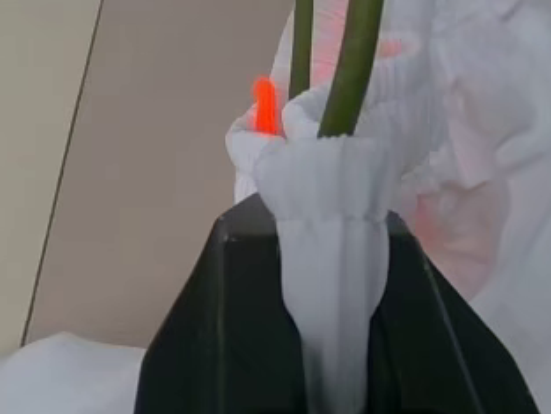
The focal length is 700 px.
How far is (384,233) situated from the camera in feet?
0.220

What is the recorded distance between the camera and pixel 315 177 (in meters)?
0.064

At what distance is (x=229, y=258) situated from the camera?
69 millimetres

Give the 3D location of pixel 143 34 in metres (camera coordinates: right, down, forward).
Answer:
(-0.067, -0.087, 0.344)

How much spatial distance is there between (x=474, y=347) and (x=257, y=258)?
0.022 m

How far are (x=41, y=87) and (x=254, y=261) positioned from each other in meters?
0.313

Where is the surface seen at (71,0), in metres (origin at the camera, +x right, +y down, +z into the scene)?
(-0.114, -0.115, 0.376)

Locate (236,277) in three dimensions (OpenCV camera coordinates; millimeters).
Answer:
(-4, 7, 67)

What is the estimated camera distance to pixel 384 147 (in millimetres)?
65

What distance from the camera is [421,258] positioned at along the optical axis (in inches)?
2.77

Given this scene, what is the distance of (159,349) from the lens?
0.063 metres

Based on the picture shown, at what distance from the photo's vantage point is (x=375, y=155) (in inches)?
2.55

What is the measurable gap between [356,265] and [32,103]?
1.046 ft

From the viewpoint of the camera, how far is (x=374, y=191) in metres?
0.065

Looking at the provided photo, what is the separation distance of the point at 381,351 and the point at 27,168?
0.976ft

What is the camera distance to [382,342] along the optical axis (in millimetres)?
62
